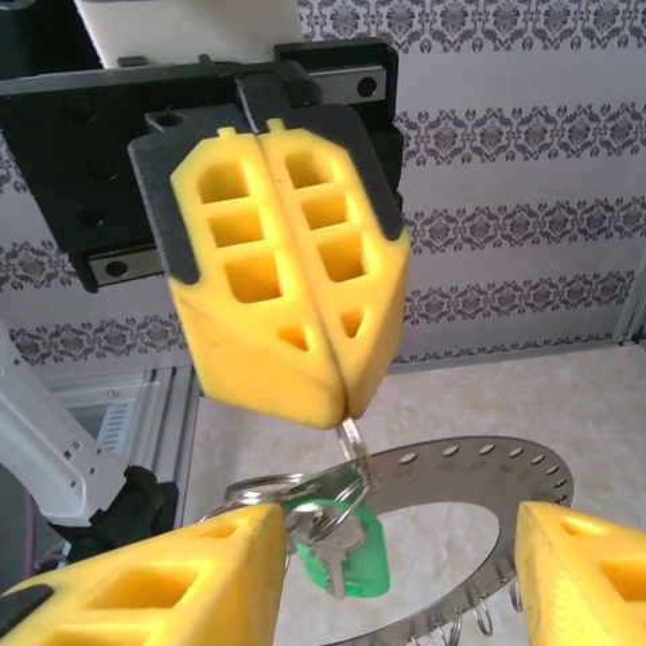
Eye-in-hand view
> Along the approach vector, what's the offset from the TCP to the green tag? Answer in a sentence.
Ignoring sideways offset, the green tag is ahead of the fingertips along the gripper's pointing direction by 0.7 in.
> How far left or right of the fingertips is the green tag? Answer in a sentence.
The left-right offset of the green tag with respect to the end effector is 0.3 in to the left.
